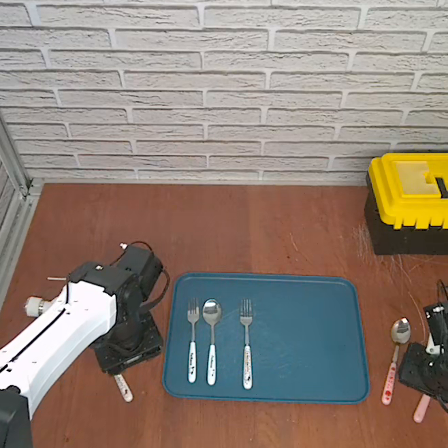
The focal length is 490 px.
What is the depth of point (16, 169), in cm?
121.0
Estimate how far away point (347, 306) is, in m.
1.009
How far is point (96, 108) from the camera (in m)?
1.104
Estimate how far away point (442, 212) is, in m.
0.974
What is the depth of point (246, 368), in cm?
91.1
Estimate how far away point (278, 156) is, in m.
1.204
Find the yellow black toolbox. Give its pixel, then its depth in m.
(420, 203), 0.972 m
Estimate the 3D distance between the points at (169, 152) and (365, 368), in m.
0.665
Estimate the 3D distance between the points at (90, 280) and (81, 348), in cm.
8.8
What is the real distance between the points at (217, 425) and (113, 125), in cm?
69.5
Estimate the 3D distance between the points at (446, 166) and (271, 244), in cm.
40.7
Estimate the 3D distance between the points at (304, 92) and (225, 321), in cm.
51.8
